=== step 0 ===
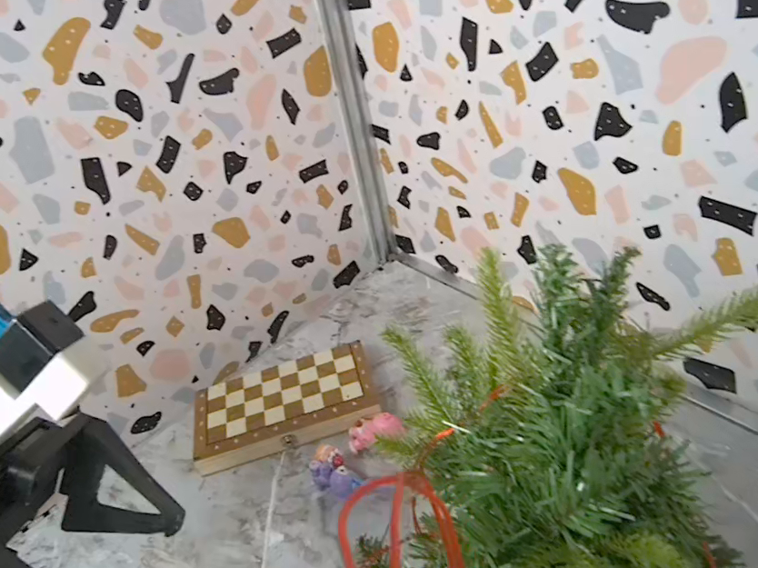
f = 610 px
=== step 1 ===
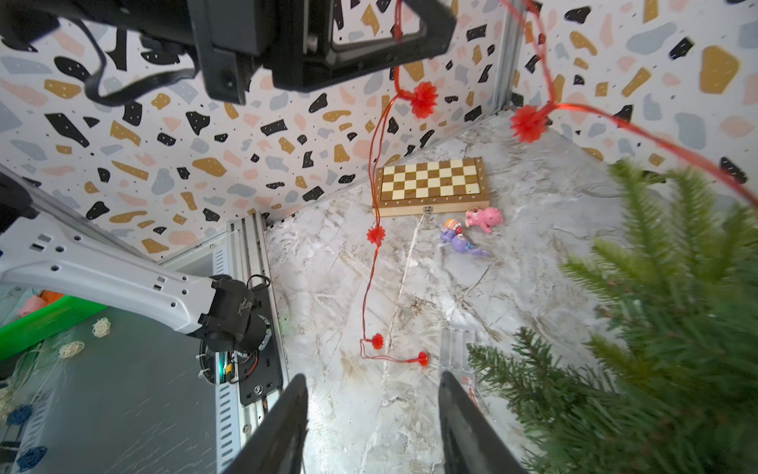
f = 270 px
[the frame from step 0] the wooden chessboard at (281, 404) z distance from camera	0.788 m.
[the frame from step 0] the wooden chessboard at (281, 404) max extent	0.239 m.
